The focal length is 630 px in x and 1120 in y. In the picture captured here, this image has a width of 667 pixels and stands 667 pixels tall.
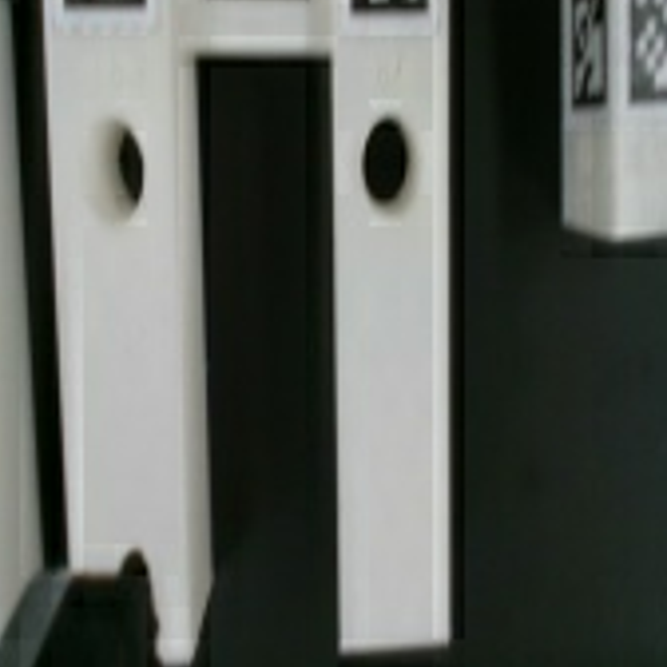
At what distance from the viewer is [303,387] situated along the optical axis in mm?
196

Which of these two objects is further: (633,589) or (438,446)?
(633,589)

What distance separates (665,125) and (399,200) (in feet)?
0.232

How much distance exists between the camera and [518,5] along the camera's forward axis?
185 mm

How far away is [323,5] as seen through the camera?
166 millimetres

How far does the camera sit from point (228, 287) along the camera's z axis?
0.192 m

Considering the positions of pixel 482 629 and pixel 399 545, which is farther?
pixel 482 629

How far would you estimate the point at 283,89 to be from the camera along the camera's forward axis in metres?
0.187

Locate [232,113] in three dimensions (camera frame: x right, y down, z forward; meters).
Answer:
(-0.030, -0.037, 0.188)

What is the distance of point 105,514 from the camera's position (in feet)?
0.555

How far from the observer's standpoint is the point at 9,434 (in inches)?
7.24

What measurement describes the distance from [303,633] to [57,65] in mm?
117

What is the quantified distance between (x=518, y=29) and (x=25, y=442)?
16.1cm

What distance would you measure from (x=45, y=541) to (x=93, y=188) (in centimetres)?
7.2

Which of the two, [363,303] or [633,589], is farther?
[633,589]

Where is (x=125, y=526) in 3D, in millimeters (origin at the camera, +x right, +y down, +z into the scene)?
(-54, 28, 170)

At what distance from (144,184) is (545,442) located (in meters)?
0.129

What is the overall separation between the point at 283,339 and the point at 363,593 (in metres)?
0.051

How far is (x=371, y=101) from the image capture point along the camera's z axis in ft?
0.524

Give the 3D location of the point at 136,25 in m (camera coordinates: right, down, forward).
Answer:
(-0.049, -0.043, 0.159)

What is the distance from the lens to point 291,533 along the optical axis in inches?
7.91
